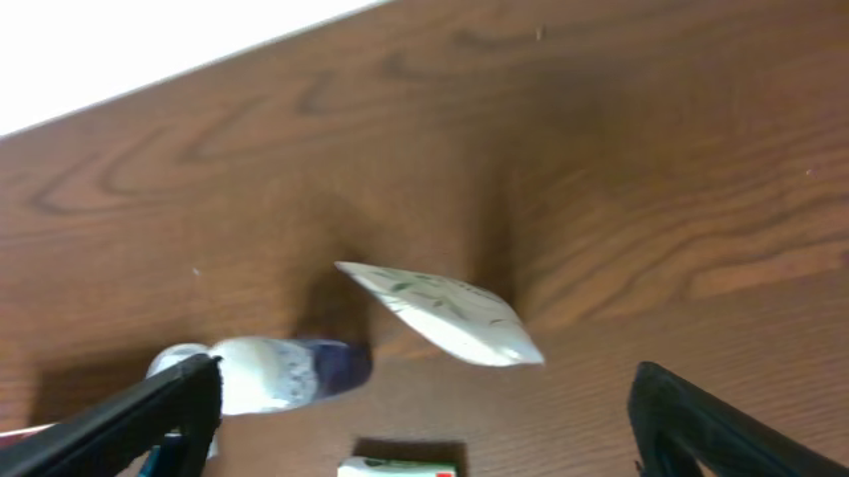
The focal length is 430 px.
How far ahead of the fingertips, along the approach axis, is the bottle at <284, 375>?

5.0 in

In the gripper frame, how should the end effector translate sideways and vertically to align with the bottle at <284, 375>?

Left 3.2 in, then down 4.3 in

